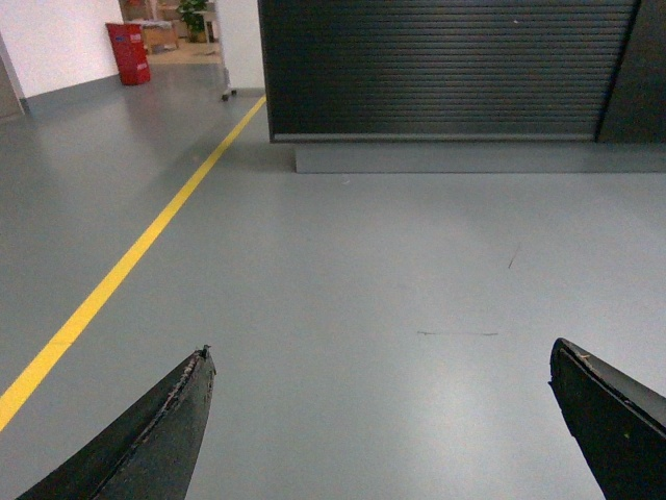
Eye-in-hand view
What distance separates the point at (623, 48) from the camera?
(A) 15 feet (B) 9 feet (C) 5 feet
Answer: C
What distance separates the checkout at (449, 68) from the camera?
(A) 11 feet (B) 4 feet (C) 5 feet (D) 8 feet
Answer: C
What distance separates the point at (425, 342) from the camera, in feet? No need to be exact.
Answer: 3 feet
